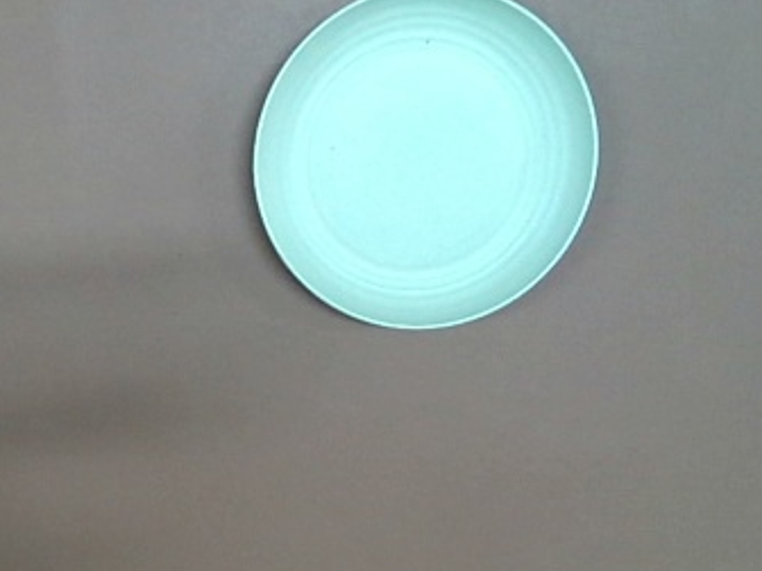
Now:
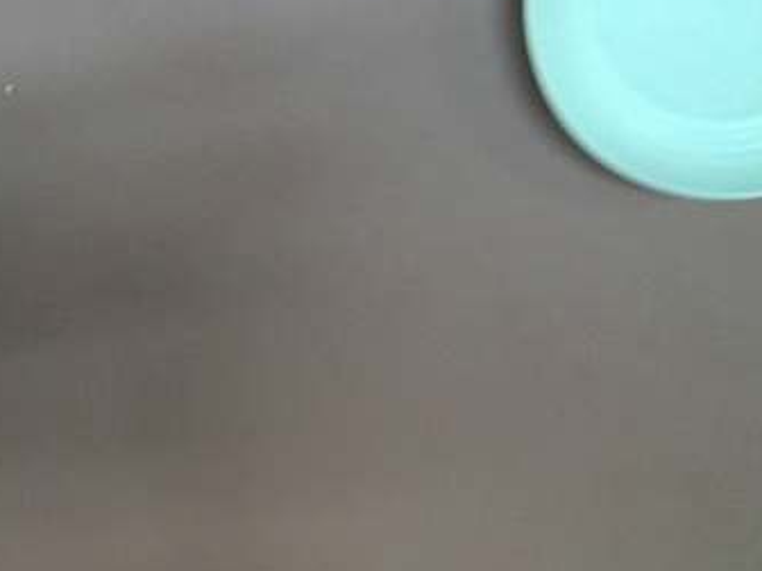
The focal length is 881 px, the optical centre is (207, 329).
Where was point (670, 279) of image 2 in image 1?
[363, 393]
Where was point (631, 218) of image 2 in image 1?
[335, 340]
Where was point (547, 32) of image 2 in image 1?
[272, 186]
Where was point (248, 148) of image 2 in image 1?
[40, 245]
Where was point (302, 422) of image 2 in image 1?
[63, 489]
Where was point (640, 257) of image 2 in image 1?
[341, 372]
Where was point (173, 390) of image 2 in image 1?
out of view
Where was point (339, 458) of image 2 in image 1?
[91, 525]
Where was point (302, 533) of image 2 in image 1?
out of view
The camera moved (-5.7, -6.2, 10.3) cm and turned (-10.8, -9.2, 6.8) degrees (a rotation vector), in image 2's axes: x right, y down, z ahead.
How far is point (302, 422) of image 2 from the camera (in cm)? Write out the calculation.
In image 1: (63, 489)
Lens distortion: small
With the camera's turn undone = (63, 489) rotated by (10.8, 9.2, -6.8) degrees = (217, 327)
Shift in y = 327 - 422 = -95 px
Pixels from centre = 327 - 329 = -2 px
Depth = (focal length · move down - pixels from centre · move ahead) / shift = (881 · (-6.2) - (-2) · 10.3) / (-95) = (-5462.2 - (-20.6)) / (-95) = -5441.6 / (-95) = 57.3 cm
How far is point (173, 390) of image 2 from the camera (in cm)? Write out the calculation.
In image 1: out of view, so can't triangulate
Depth ≈ 58.8 cm
